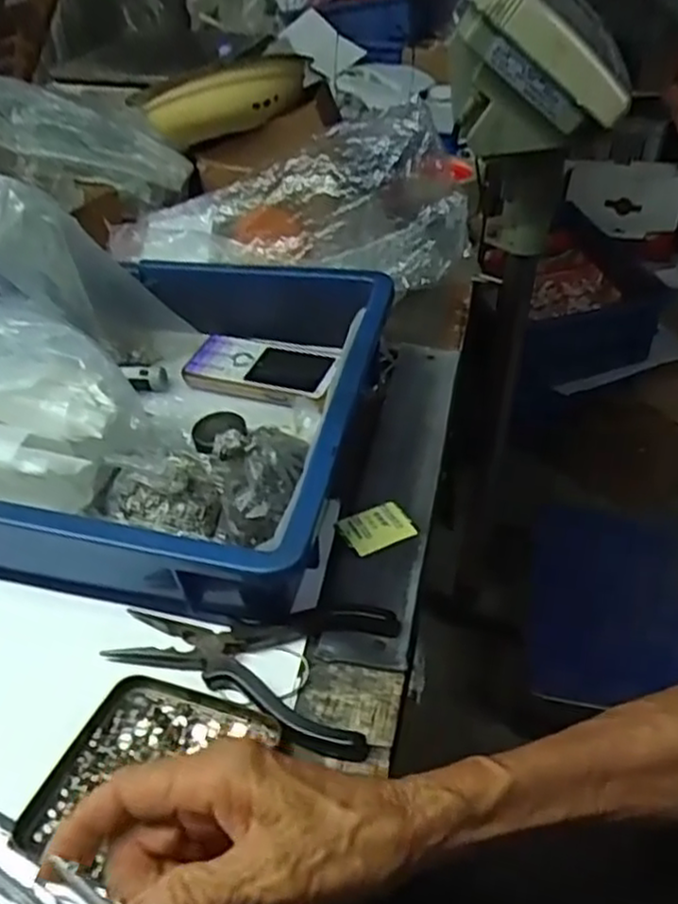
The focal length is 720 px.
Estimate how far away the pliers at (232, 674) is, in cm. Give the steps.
Edges: (101, 653), (398, 624)
Physical size across the view ≈ 16.2 cm
Size in the image = √((398 − 101)² + (653 − 624)²) = 298 px
Distance = focal length × physical size ÷ size in the image = 720 × 16.2 ÷ 298 = 39.1 cm
